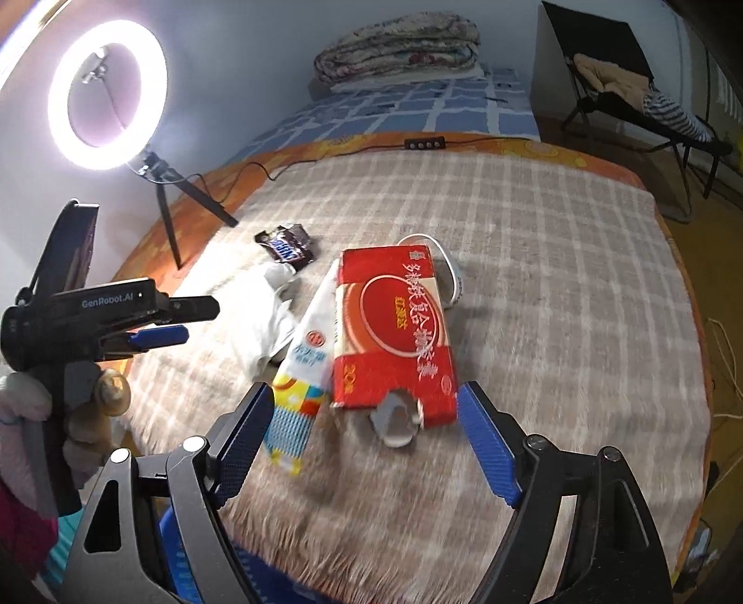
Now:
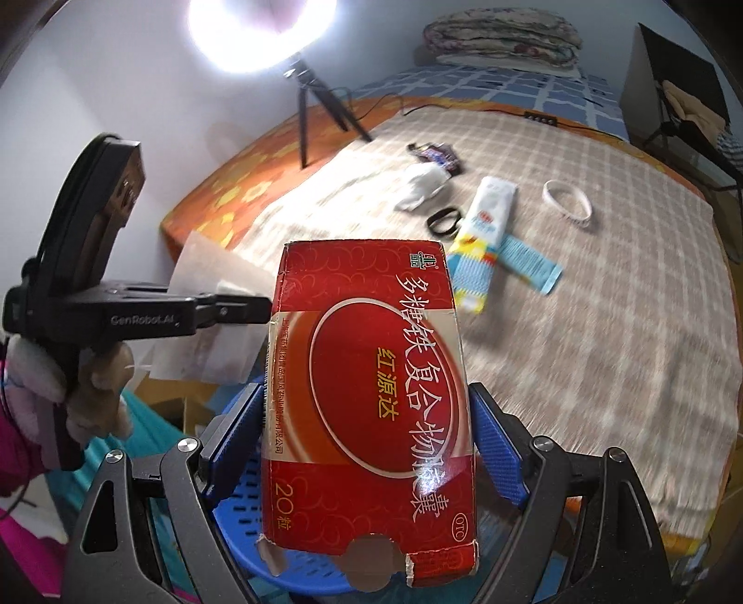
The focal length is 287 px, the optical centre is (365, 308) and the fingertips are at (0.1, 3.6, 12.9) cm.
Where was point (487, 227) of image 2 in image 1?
[315, 355]
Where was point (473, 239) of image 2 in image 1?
[291, 383]
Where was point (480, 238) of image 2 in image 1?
[300, 379]
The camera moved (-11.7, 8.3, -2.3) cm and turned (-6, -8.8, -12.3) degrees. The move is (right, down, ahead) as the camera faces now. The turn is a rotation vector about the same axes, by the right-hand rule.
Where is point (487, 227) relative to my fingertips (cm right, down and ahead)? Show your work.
Same point in image 1: (315, 355)
Lens distortion: too large to triangulate
Estimated depth ≈ 23.3 cm
Right of the camera ≈ 10.9 cm
Down from the camera ≈ -7.3 cm
Offset = (right, down, depth) − fingertips = (10.9, -7.3, 23.3) − (0.1, 3.6, 12.9) = (10.8, -10.9, 10.4) cm
Between the fingers? no
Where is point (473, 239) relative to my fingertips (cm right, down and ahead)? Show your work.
Same point in image 1: (291, 383)
Lens distortion: too large to triangulate
Estimated depth ≈ 22.2 cm
Right of the camera ≈ 9.0 cm
Down from the camera ≈ -5.7 cm
Offset = (right, down, depth) − fingertips = (9.0, -5.7, 22.2) − (0.1, 3.6, 12.9) = (8.9, -9.3, 9.3) cm
Between the fingers? no
